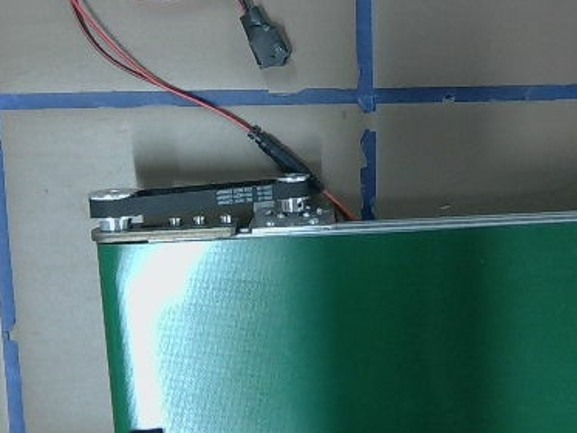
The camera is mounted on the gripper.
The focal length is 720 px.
depth margin the point at column 364, row 206 over the point at column 101, row 217 - 6 centimetres
the point at column 187, row 384 distance from lens - 42 centimetres
the point at column 249, row 427 depth estimate - 42 centimetres
the point at column 14, row 430 z-depth - 51 centimetres
